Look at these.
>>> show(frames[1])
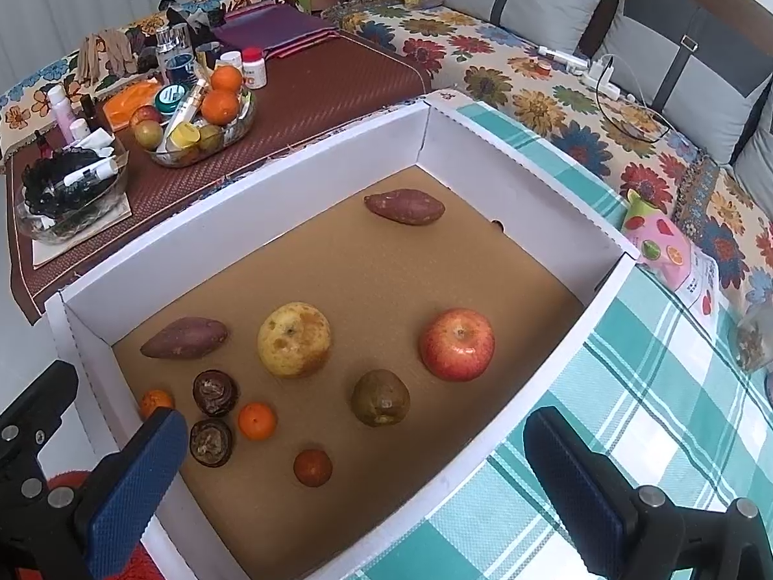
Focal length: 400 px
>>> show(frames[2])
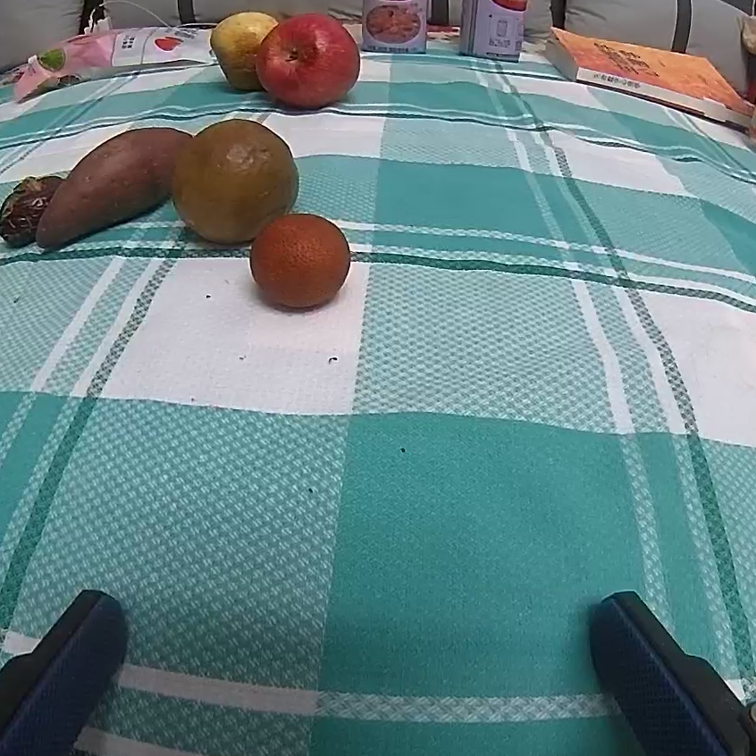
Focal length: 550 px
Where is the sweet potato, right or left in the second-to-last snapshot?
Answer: left
